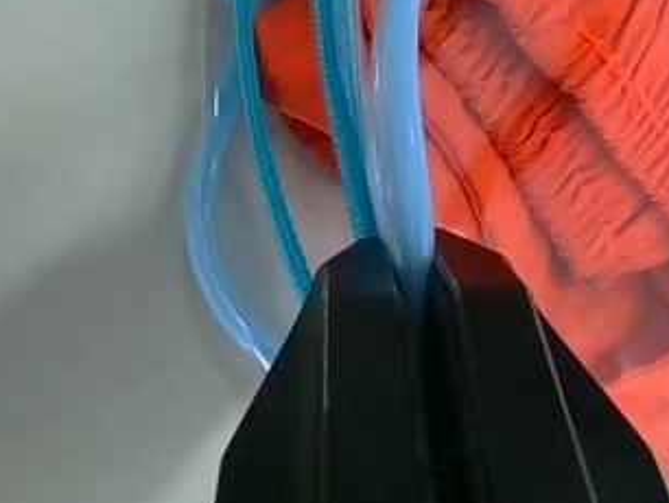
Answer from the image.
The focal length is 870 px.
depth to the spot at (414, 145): 8.9 cm
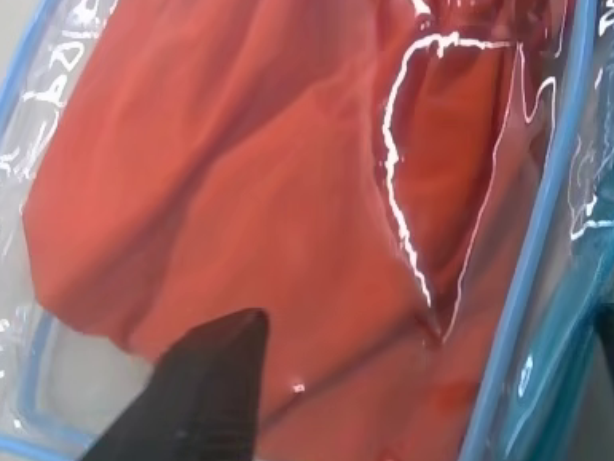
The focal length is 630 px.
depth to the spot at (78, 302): 17.7 cm
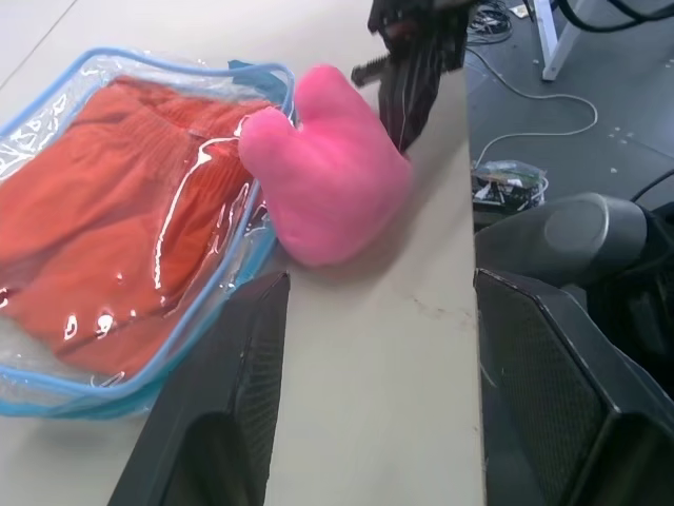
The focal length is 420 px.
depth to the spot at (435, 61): 24.0 cm
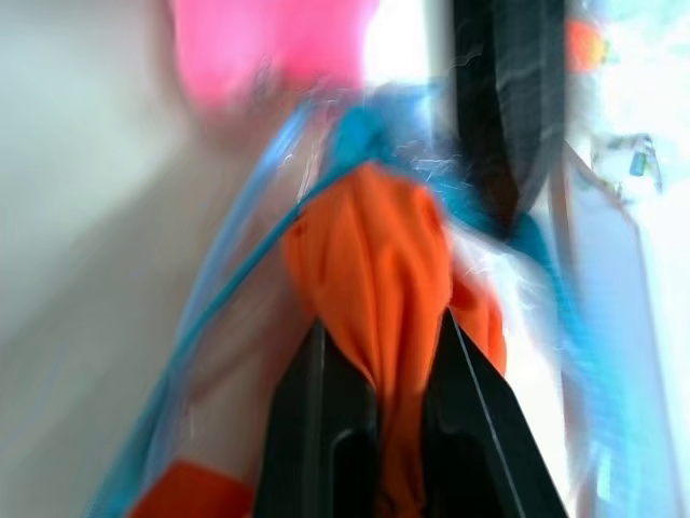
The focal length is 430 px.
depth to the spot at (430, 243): 7.6 cm
